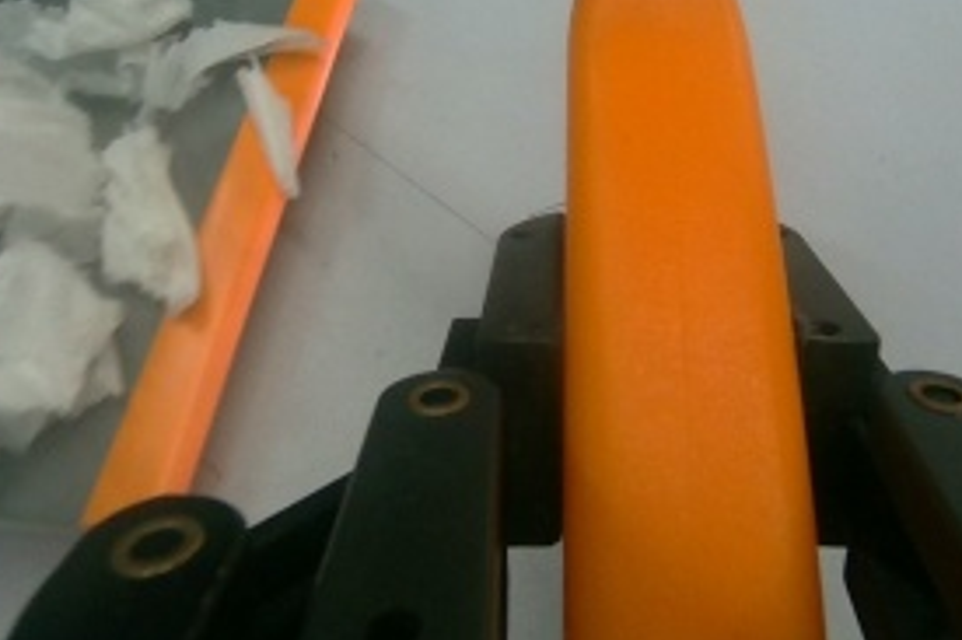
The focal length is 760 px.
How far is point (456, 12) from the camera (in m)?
0.263
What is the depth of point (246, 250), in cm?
18.2
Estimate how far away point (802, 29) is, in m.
0.243
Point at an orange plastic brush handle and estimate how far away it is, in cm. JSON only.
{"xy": [694, 557], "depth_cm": 6.5}
